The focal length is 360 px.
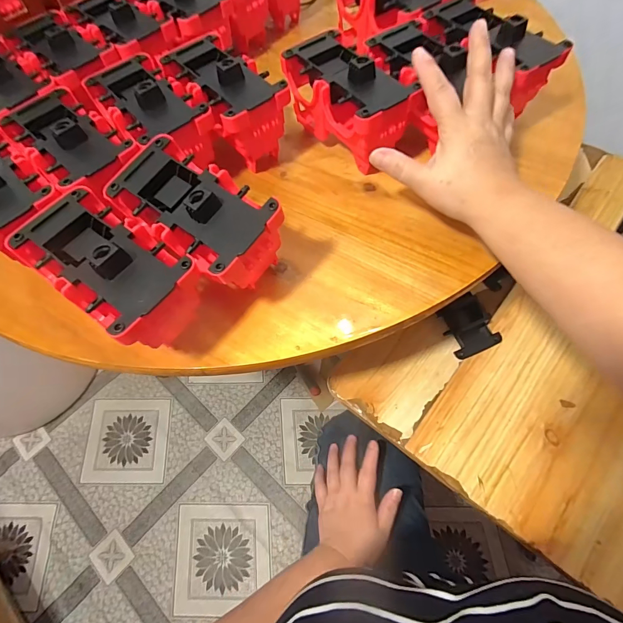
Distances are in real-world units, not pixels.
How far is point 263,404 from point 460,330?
679 mm

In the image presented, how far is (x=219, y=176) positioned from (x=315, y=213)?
0.411ft

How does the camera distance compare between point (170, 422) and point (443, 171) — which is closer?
point (443, 171)

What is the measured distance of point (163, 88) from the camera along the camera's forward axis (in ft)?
1.23

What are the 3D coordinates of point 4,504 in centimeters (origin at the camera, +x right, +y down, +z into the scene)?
(-81.5, 51.1, 96.1)

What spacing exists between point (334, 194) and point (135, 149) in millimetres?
207

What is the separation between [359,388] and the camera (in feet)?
1.62

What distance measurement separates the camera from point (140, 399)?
42.06 inches

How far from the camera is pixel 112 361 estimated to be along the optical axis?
33.7 centimetres

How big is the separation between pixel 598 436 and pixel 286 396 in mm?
744

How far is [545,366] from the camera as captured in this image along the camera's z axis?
48.6cm

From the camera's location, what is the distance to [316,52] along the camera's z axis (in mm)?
401

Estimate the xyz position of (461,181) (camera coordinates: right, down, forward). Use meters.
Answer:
(0.129, -0.111, 0.311)

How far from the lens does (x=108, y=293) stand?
0.875ft

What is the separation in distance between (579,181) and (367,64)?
1.607 ft

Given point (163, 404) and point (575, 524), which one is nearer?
point (575, 524)

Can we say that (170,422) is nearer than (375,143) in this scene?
No

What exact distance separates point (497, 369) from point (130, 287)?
0.46 metres

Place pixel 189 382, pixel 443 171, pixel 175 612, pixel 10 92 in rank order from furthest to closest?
pixel 189 382 → pixel 175 612 → pixel 10 92 → pixel 443 171

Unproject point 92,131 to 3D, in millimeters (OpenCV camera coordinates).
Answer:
(-214, -176, 355)

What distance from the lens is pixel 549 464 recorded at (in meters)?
0.43

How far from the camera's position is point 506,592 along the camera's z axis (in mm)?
248

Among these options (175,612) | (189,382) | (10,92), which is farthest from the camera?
(189,382)
